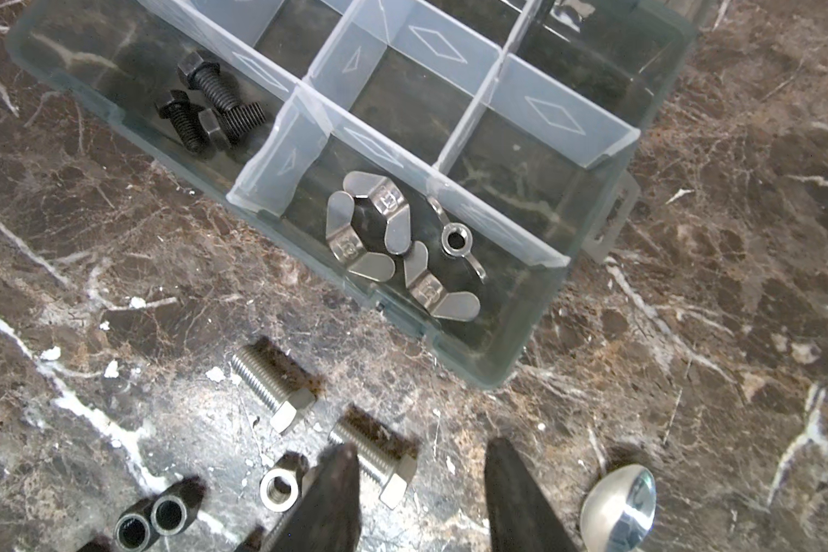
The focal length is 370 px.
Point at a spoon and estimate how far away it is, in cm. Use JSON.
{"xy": [617, 516], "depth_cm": 19.1}
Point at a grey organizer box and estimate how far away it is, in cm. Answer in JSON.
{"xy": [418, 96], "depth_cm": 22.8}
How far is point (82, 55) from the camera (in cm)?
21.7
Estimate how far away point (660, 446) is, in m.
0.210
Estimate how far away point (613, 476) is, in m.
0.200
